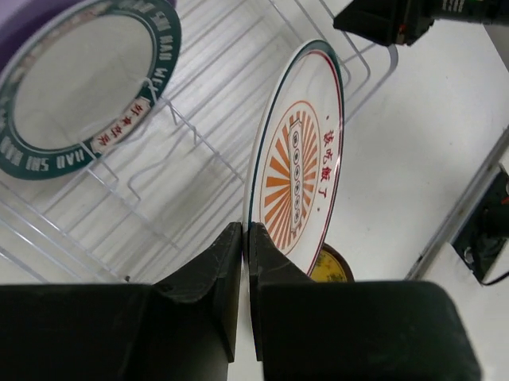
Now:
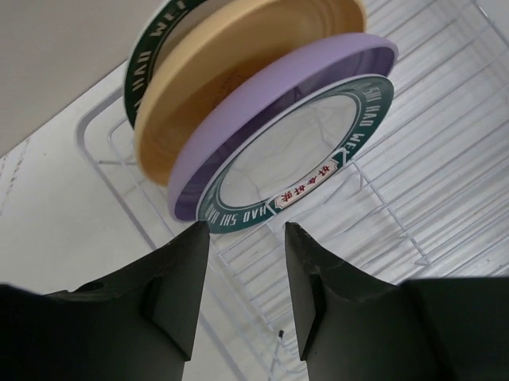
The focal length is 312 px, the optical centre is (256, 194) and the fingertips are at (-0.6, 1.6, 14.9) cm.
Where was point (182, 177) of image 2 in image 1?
out of view
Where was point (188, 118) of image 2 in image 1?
out of view
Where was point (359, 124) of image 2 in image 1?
[159, 57]
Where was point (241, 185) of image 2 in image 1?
[40, 122]
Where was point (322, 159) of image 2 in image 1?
[132, 97]
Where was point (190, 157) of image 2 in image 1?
out of view
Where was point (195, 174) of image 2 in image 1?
out of view
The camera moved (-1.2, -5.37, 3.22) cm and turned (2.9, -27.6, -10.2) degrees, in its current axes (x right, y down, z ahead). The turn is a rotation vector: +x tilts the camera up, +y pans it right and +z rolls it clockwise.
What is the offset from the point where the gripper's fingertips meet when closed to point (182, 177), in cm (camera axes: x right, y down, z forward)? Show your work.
In image 1: out of view, so can't triangulate
Estimated depth ≈ 17.4 cm
Right of the camera = (x - centre x) * depth / focal length = (182 - 256) * 17.4 / 312 = -4.1 cm
Down from the camera = (y - centre y) * depth / focal length = (177 - 194) * 17.4 / 312 = -0.9 cm
From the fingertips = (right, down, depth) - fingertips = (-4.1, -0.9, 17.4) - (-0.6, 1.6, 14.9) = (-3.5, -2.5, 2.5) cm
If I closed now, would that point be between the fingertips? no
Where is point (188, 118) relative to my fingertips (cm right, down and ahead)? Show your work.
In image 1: out of view, so can't triangulate
Estimated depth ≈ 23.1 cm
Right of the camera = (x - centre x) * depth / focal length = (188 - 256) * 23.1 / 312 = -5.0 cm
Down from the camera = (y - centre y) * depth / focal length = (118 - 194) * 23.1 / 312 = -5.6 cm
From the fingertips = (right, down, depth) - fingertips = (-5.0, -5.6, 23.1) - (-0.6, 1.6, 14.9) = (-4.4, -7.2, 8.2) cm
If I closed now, would that point be between the fingertips? no
